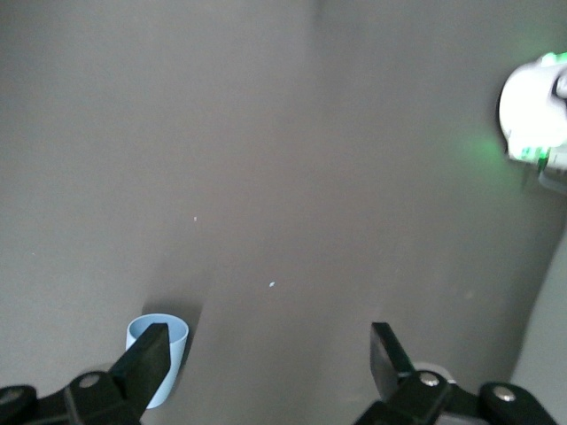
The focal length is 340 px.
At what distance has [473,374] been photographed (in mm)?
685

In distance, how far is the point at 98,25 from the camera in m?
0.43

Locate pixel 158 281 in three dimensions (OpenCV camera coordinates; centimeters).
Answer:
(-18.5, 9.7, 49.5)

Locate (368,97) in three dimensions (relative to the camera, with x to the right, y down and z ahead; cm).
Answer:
(13.0, -18.4, 54.3)

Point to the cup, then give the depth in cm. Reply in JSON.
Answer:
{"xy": [177, 352], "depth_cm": 47.9}

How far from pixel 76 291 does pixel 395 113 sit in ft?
1.80

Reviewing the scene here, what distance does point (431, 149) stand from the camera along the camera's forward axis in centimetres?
58.7

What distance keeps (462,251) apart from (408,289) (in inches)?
5.01

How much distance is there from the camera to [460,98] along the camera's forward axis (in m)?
0.59

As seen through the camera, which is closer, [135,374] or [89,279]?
[135,374]

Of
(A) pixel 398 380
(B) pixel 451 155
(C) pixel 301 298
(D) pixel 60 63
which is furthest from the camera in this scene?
(B) pixel 451 155

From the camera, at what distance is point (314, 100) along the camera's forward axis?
520 mm

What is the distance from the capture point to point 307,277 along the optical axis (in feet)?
1.83

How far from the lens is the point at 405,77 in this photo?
1.822 feet

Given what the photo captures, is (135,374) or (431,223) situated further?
(431,223)

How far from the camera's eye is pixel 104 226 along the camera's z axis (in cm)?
46.5

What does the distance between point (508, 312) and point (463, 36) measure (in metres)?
0.53

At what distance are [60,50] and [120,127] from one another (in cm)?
11.3
